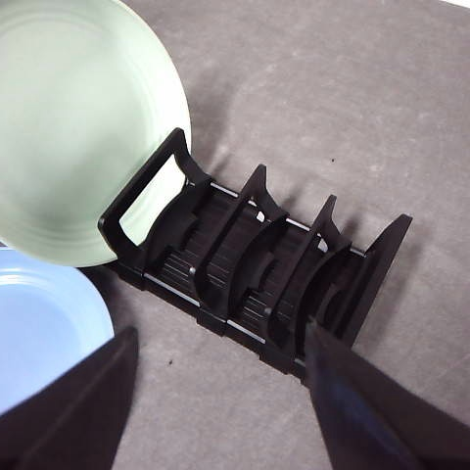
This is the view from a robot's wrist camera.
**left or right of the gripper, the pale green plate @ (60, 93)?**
left

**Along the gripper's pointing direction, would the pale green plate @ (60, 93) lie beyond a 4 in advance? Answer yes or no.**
yes

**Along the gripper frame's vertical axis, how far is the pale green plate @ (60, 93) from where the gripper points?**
up by 2.0 in

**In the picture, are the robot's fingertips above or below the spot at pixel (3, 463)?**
above

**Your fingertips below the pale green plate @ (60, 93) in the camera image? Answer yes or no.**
yes

